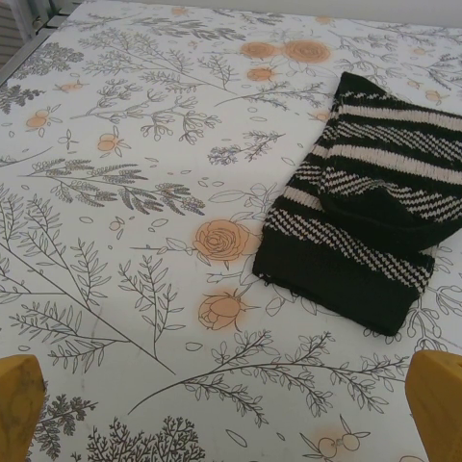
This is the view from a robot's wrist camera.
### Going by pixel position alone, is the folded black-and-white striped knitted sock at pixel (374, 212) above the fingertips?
yes

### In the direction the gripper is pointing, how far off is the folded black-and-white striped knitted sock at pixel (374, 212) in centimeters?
10.7

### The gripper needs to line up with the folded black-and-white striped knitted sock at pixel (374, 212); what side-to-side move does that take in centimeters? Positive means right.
7.7

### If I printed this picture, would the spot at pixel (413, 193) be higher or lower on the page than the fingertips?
higher

